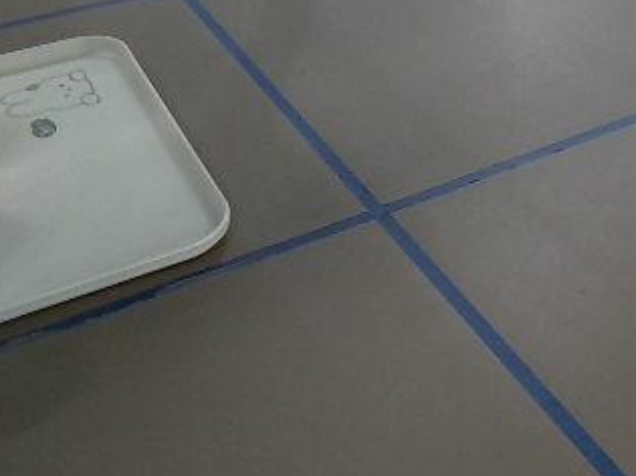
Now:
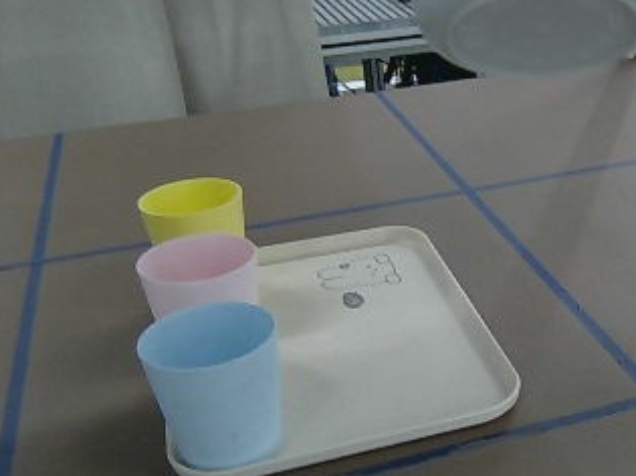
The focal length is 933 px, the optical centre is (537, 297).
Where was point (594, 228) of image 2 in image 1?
[320, 25]
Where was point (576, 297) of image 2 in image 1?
[297, 107]
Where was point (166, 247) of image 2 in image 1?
out of view
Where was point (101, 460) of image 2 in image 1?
out of view
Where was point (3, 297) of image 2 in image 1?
out of view
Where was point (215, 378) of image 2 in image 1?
out of view
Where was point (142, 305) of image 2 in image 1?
out of view
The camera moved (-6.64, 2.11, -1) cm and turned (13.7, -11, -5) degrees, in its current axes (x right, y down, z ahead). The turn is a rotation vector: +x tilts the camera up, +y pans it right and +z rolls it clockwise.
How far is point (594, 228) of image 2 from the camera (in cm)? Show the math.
Same point in image 1: (320, 25)
Lens distortion: small
Corrected for the turn = (320, 25) rotated by (-13.7, 11, 5) degrees = (522, 250)
Shift in x = 522 - 594 = -72 px
Pixels from centre = 522 - 537 = -15 px
Depth = (focal length * move right - pixels from centre * move ahead) / shift = (933 * (-6.64) - (-15) * (-1)) / (-72) = (-6195.12 - 15) / (-72) = -6210.12 / (-72) = 86.3 cm
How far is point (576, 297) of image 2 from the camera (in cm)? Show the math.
Same point in image 1: (297, 107)
Lens distortion: small
Corrected for the turn = (297, 107) rotated by (-13.7, 11, 5) degrees = (492, 324)
Shift in x = 492 - 576 = -84 px
Pixels from centre = 492 - 537 = -45 px
Depth = (focal length * move right - pixels from centre * move ahead) / shift = (933 * (-6.64) - (-45) * (-1)) / (-84) = (-6195.12 - 45) / (-84) = -6240.12 / (-84) = 74.3 cm
